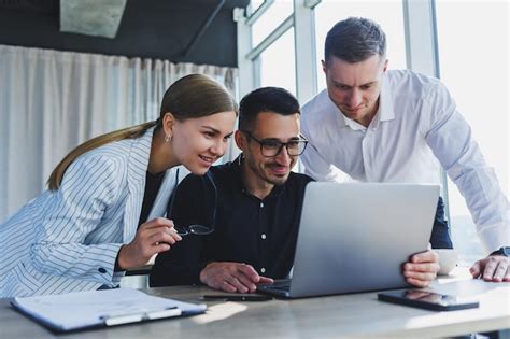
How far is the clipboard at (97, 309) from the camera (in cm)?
88.1
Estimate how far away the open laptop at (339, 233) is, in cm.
103.8
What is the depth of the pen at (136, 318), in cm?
81.1
